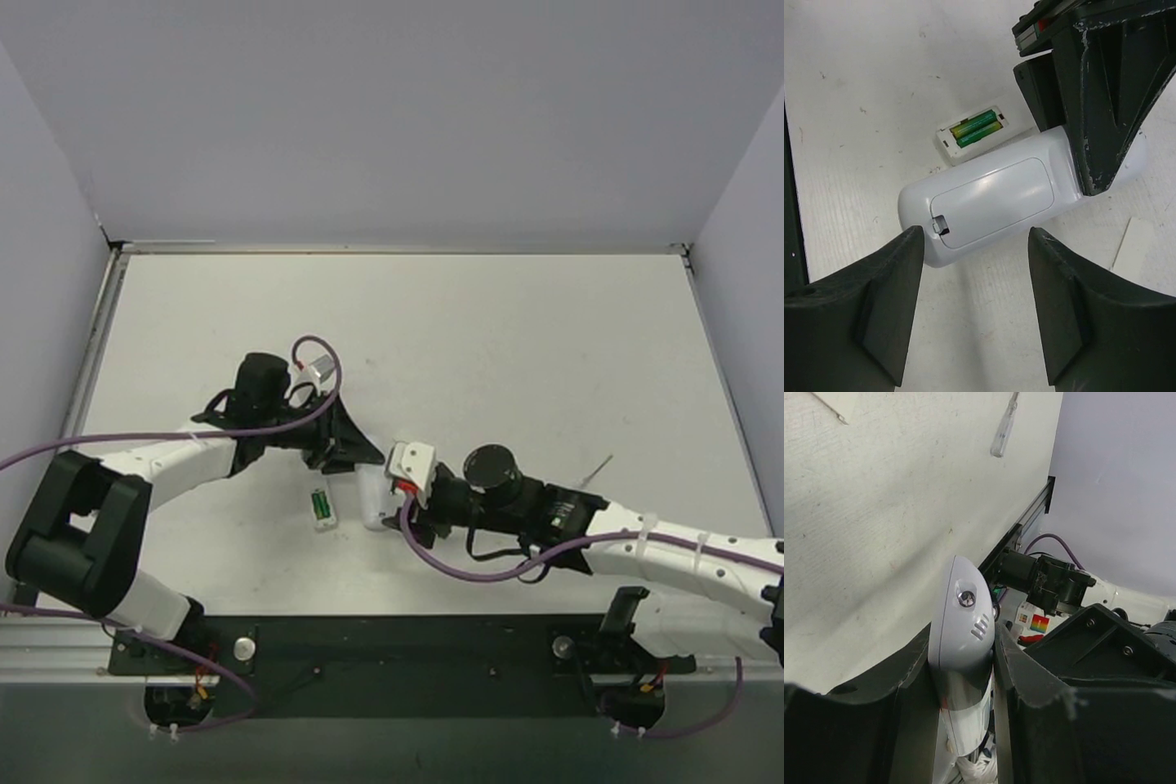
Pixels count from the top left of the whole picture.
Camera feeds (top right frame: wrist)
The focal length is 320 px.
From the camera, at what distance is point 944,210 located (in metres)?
0.15

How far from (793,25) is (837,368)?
1.167 feet

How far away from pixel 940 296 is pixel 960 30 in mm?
268

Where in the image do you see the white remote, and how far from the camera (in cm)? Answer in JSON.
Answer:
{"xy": [1017, 194], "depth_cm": 15.7}

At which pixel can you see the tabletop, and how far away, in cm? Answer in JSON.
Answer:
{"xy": [861, 98], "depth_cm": 30.1}

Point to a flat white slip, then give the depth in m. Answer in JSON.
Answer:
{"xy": [1136, 243], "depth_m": 0.293}

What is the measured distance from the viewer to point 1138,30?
14.7 cm

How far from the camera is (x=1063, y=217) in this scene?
0.29 m

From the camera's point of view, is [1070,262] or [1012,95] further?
[1012,95]

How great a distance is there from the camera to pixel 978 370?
25.0 centimetres

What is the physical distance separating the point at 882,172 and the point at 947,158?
59 mm

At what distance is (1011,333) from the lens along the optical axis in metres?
0.26

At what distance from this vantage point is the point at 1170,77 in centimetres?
15.4

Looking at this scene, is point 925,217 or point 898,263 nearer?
point 898,263

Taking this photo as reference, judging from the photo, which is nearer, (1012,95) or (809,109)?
(809,109)

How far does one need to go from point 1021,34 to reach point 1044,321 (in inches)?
5.75

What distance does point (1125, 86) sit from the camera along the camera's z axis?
0.500 feet

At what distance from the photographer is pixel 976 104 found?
31.5 cm

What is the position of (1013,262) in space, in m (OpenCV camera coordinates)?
(0.029, 0.057, 0.277)

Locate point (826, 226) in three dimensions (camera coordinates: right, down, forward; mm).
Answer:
(-127, 25, 265)

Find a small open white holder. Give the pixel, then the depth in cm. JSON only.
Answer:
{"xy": [944, 139], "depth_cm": 28.1}
